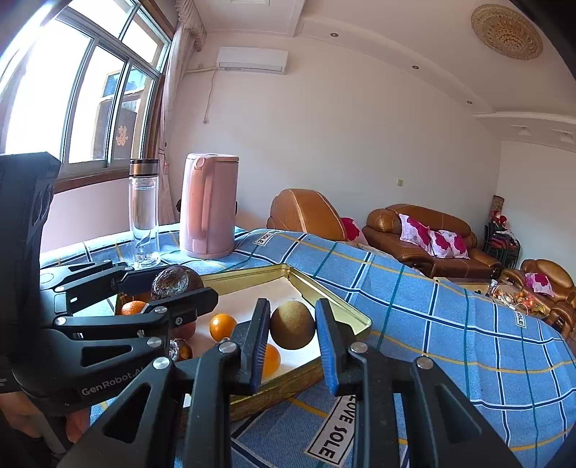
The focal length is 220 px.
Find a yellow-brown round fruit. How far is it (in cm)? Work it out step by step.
Position in the image: (292, 325)
Edge pixels: (281, 304), (302, 348)
Span in pixels = sqrt((302 - 281)^2 + (348 - 304)^2) = 49 px
Actual span ≈ 2.7 cm
Depth = focal length * actual span / span in pixels = 220 * 2.7 / 49 = 12.1 cm
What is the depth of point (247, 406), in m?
0.151
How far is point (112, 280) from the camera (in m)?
0.123
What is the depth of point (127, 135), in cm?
154.2
